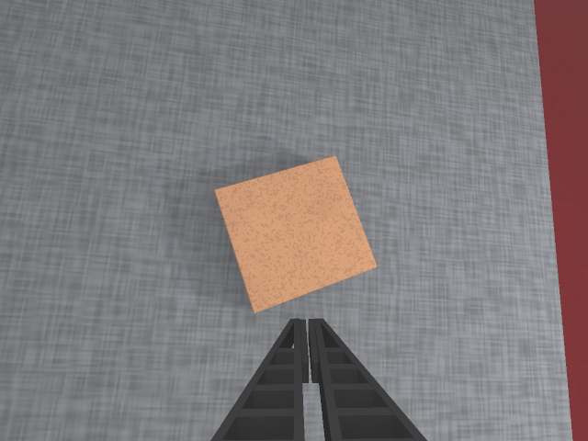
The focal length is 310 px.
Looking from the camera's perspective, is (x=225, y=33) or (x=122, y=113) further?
(x=225, y=33)

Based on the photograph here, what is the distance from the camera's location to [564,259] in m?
1.321

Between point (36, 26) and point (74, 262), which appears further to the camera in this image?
point (36, 26)

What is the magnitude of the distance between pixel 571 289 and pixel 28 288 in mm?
1745

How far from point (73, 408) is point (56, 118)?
0.258 m

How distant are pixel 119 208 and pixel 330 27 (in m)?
0.302

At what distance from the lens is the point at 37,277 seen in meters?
0.270

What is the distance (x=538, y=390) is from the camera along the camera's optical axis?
32.7 cm

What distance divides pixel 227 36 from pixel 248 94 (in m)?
0.070

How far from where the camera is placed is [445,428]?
0.304 meters

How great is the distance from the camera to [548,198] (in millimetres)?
369

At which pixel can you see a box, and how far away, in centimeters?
(294, 231), 27.4 centimeters

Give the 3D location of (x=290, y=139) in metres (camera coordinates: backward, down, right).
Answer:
(-0.329, -0.086, -0.003)

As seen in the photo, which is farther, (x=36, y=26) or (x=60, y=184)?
(x=36, y=26)

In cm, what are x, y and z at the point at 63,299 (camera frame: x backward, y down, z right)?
(-27.0, 6.8, -19.9)

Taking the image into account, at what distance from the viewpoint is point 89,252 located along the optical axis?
0.918ft

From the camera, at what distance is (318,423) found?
0.940ft

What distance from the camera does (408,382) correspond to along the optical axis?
0.306 m
